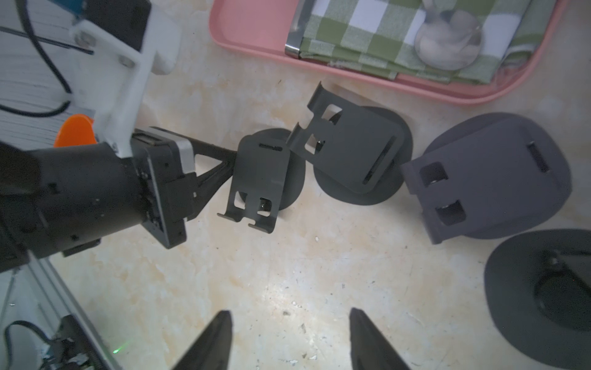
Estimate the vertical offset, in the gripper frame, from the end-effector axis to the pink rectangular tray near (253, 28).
Up 142 millimeters.
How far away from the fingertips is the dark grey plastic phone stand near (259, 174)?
133 millimeters.
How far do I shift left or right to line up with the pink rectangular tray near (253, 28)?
Left 47 millimeters.
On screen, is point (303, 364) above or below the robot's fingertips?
Below.
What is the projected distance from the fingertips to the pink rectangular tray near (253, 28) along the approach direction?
231 millimeters.
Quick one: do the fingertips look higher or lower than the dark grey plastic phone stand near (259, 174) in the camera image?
Lower.
